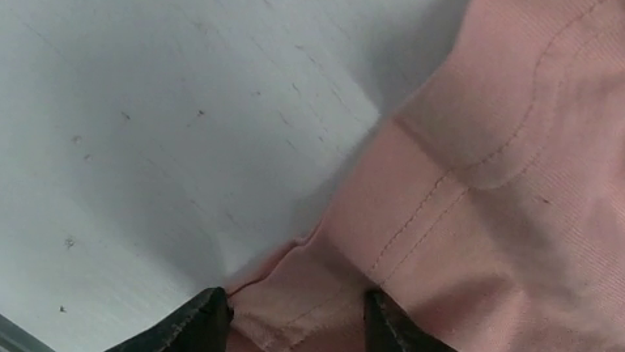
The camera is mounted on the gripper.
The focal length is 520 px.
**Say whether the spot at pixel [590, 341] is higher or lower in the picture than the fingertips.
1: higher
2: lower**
2: lower

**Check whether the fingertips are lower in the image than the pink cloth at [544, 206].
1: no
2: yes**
2: yes

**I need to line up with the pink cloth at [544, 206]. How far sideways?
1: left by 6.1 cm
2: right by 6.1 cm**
2: right by 6.1 cm

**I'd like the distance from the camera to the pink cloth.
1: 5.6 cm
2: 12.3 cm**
2: 12.3 cm

